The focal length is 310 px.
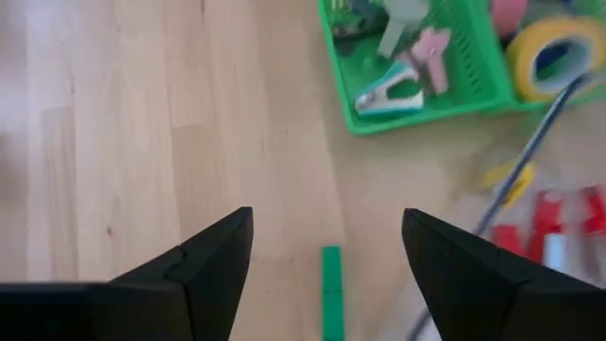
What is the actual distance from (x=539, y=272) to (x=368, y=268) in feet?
0.657

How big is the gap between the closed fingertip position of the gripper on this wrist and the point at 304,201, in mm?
159

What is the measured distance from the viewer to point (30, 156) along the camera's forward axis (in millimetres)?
291

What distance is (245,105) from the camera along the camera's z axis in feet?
0.939

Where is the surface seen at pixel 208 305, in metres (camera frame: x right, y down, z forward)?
(-0.021, 0.030, 0.069)

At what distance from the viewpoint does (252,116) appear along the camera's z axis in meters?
0.284

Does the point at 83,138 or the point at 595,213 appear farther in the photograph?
the point at 83,138

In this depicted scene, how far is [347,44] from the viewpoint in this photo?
282mm

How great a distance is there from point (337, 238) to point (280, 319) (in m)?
0.081

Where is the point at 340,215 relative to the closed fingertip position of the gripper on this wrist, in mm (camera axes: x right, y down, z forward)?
(22, 19, 154)

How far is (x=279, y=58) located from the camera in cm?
29.2

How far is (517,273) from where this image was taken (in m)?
0.062

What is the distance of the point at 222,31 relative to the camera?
0.302m

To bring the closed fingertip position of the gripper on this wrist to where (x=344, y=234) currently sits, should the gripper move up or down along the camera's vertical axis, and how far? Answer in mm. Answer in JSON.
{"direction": "down", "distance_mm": 35}

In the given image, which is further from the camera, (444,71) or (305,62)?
(305,62)

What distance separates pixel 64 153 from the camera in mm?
290

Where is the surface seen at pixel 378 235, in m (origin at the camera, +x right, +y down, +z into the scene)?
(0.064, 0.054, 0.258)

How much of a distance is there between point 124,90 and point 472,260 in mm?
327

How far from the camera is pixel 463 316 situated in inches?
2.88

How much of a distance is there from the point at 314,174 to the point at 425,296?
0.185 meters

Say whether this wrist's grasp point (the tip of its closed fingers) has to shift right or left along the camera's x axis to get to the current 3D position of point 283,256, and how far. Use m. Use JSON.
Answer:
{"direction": "left", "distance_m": 0.026}

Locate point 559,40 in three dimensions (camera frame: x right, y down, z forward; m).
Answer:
(0.196, -0.100, 0.231)

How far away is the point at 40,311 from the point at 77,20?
0.388 meters

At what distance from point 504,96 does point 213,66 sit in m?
0.247
